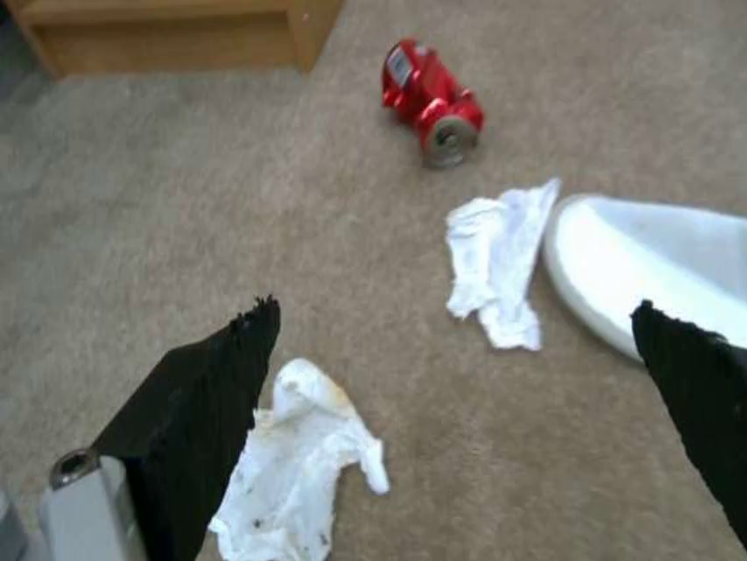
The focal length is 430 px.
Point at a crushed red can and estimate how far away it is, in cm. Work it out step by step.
Pixel: (429, 99)
Edge pixels: (400, 122), (458, 82)
Size in pixels = √((458 − 400)² + (122 − 82)²) = 70 px
True size ≈ 6.9 cm
Depth = focal length × true size ÷ size in pixels = 430 × 6.9 ÷ 70 = 42.4 cm
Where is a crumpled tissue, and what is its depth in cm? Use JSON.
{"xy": [292, 468], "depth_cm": 27.1}
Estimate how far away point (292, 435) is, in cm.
28.1
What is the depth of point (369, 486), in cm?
27.2
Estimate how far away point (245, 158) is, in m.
0.456
